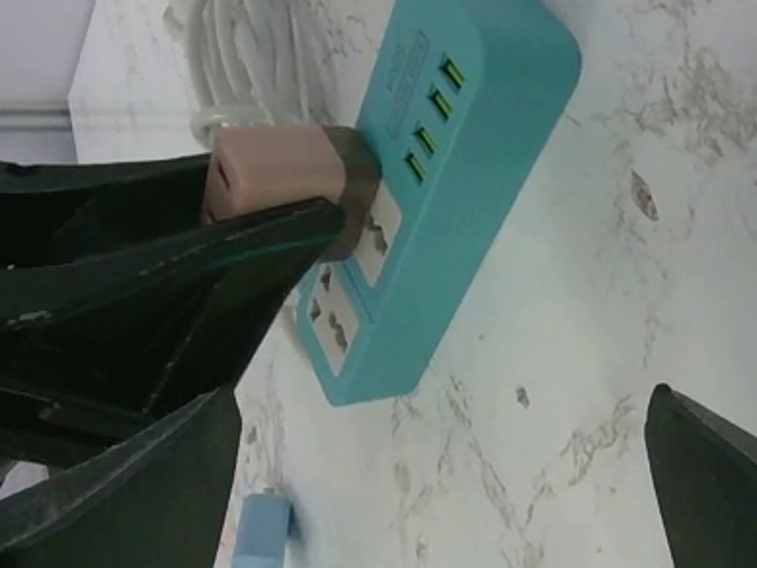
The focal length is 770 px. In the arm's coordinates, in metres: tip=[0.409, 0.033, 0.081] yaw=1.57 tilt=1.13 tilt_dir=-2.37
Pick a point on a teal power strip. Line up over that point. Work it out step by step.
Teal power strip: at (478, 67)
Going straight down, the gripper lands at: (677, 359)
Gap right in the image ~ -0.038 m
Gap up in the image ~ 0.072 m
Image right, in the arm's axes = (cos(yaw), sin(yaw)) = (cos(1.57), sin(1.57)) = (0.001, 1.000)
Image up, in the arm's axes = (-sin(yaw), cos(yaw)) = (-1.000, 0.001)
Move = gap right * image right + gap up * image up = -0.038 * (0.001, 1.000) + 0.072 * (-1.000, 0.001) = (-0.072, -0.038) m
Goal = tip + move = (0.409, 0.033) + (-0.072, -0.038) = (0.337, -0.005) m
Length of the move = sqrt((-0.072)**2 + (-0.038)**2) = 0.081 m
Already lined up (within 0.02 m)? 0.081 >= 0.02, so no
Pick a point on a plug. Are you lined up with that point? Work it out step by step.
Plug: at (256, 565)
Going straight down, the gripper lands at: (677, 359)
Gap right in the image ~ -0.247 m
Gap up in the image ~ -0.156 m
Image right, in the arm's axes = (cos(yaw), sin(yaw)) = (cos(1.57), sin(1.57)) = (0.001, 1.000)
Image up, in the arm's axes = (-sin(yaw), cos(yaw)) = (-1.000, 0.001)
Move = gap right * image right + gap up * image up = -0.247 * (0.001, 1.000) + (-0.156) * (-1.000, 0.001) = (0.156, -0.247) m
Goal = tip + move = (0.409, 0.033) + (0.156, -0.247) = (0.565, -0.214) m
Length of the move = sqrt(0.156**2 + (-0.247)**2) = 0.292 m
Lined up (within 0.02 m)? 0.292 >= 0.02, so no
